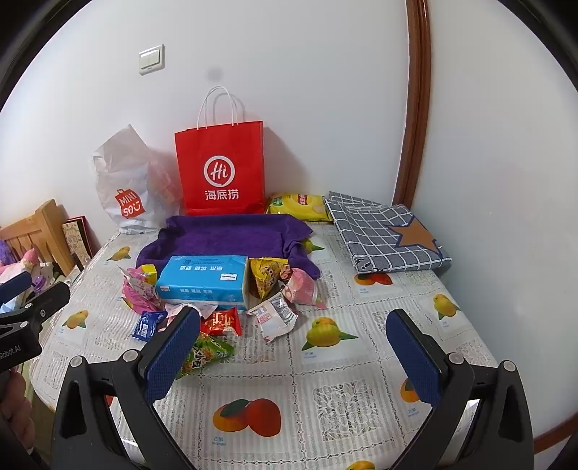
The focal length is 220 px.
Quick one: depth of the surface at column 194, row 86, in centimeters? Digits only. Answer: 45.9
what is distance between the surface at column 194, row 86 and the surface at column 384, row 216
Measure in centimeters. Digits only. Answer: 67.5
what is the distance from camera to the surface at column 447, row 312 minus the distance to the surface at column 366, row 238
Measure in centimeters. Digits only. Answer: -18.4
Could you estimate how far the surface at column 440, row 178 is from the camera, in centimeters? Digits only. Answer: 50.3
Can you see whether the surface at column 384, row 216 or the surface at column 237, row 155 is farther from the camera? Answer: surface at column 384, row 216
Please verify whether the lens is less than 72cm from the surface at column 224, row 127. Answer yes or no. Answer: Yes.
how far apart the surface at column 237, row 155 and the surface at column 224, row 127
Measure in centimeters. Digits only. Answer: 8.1
